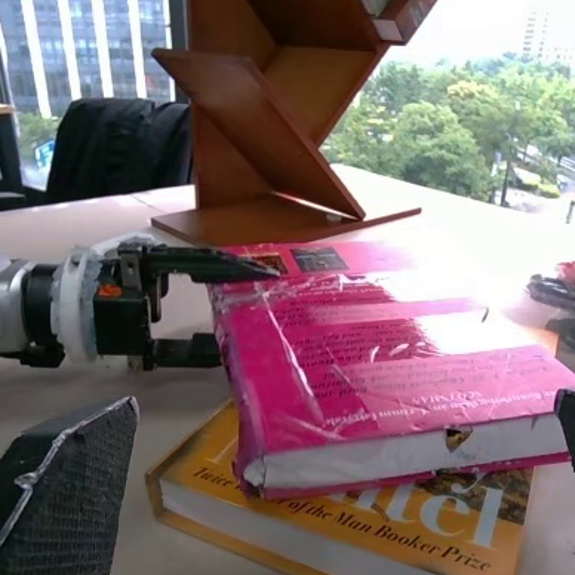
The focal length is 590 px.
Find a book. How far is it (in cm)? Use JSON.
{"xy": [426, 552], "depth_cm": 21.7}
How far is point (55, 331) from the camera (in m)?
0.314
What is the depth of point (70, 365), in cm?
37.5
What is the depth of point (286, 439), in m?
0.226
